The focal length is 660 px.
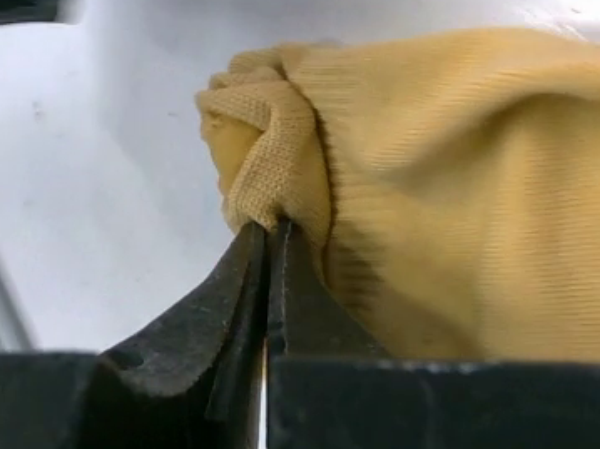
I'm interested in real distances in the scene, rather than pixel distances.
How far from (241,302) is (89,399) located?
0.206ft

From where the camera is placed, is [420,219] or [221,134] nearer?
[420,219]

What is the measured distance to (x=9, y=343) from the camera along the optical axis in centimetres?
29.1

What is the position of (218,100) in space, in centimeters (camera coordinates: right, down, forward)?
(-1.9, -2.8, 14.7)

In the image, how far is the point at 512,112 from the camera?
110 mm

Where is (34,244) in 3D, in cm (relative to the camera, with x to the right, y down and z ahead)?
(-10.9, 0.8, 27.0)

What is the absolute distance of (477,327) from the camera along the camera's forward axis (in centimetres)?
12.3

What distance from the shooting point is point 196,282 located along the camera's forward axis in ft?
0.638

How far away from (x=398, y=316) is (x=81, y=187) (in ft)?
0.480

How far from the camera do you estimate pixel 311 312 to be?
0.094 meters

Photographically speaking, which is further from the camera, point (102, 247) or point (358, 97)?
point (102, 247)

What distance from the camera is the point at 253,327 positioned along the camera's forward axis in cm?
9.4

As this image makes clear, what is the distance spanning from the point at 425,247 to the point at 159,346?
0.063 m

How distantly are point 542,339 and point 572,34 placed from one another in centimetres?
5.3

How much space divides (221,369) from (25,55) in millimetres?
228

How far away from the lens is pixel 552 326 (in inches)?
4.33

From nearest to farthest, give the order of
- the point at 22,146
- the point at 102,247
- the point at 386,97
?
the point at 386,97 < the point at 102,247 < the point at 22,146

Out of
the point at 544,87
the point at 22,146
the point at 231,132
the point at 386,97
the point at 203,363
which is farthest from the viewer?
the point at 22,146

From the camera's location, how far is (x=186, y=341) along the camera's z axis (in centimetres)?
8.4

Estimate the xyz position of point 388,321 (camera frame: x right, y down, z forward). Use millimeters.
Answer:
(18, 20, 137)

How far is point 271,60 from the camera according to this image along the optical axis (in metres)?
0.151

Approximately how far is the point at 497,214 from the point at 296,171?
1.67 inches

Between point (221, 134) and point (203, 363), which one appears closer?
point (203, 363)
